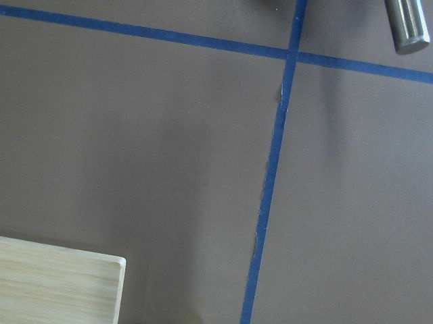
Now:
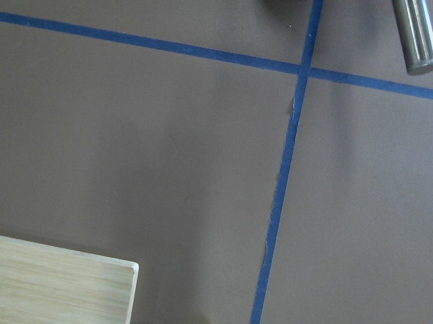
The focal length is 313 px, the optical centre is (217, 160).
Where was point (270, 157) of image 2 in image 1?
[259, 146]
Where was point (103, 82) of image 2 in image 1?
[84, 72]
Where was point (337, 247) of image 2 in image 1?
[329, 237]
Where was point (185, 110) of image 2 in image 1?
[169, 99]
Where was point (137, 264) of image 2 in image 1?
[123, 259]
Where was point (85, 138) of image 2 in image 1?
[67, 130]
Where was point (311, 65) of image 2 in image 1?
[299, 50]
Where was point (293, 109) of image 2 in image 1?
[282, 95]
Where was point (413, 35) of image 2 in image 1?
[401, 12]
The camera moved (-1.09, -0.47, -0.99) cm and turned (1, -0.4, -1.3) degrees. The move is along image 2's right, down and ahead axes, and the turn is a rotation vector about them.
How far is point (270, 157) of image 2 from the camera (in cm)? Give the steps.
Match in image 1: (259, 146)
Lens distortion: small
With the camera's turn undone = (259, 146) rotated by (-1, 0.4, 1.3) degrees = (261, 152)
Shift in x = 261 - 270 = -9 px, too small to triangulate
Estimated depth ≈ 31.8 cm
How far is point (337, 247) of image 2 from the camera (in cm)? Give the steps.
Match in image 1: (329, 237)
Lens distortion: small
With the camera's turn undone = (329, 237) rotated by (-1, 0.4, 1.3) degrees = (330, 246)
Shift in x = 330 - 337 = -7 px, too small to triangulate
Estimated depth ≈ 31.7 cm
